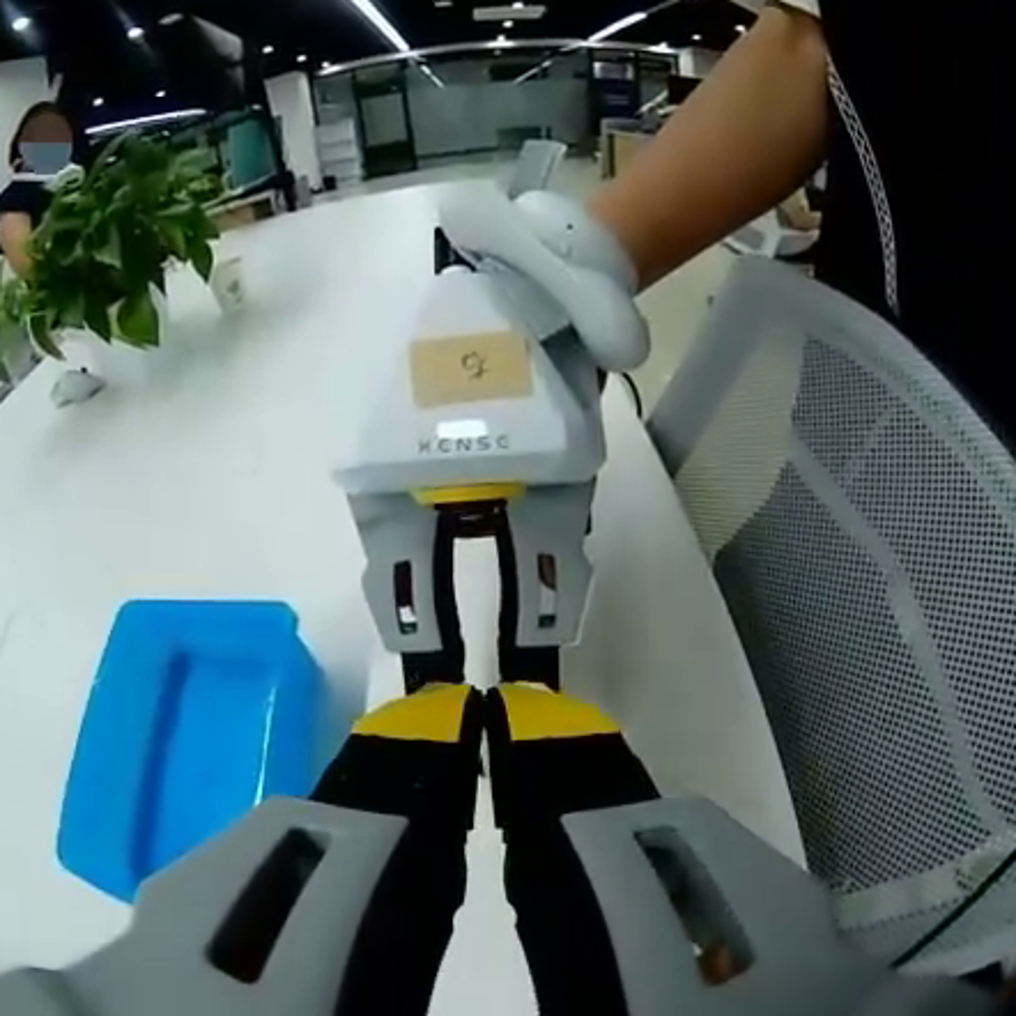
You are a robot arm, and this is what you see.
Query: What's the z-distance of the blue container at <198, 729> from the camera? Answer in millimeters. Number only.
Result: 211
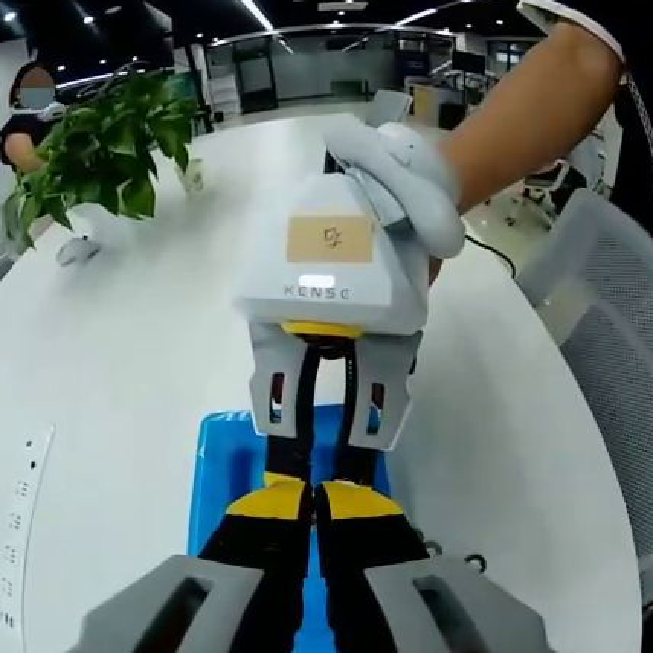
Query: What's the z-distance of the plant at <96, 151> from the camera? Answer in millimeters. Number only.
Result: 343
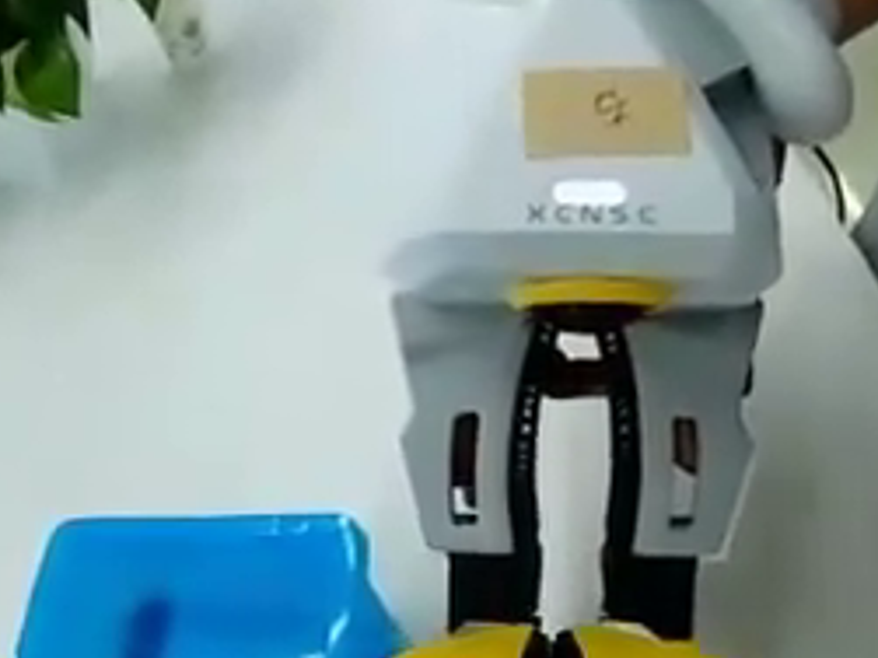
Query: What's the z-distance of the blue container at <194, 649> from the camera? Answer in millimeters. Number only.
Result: 227
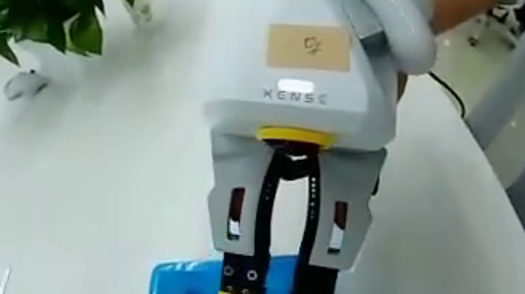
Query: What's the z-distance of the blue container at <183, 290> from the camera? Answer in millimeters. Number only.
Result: 260
